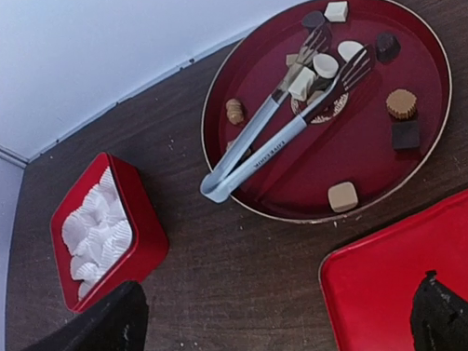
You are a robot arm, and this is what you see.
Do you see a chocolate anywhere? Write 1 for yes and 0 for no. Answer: 1
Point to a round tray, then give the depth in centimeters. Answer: (367, 163), 30.4 cm
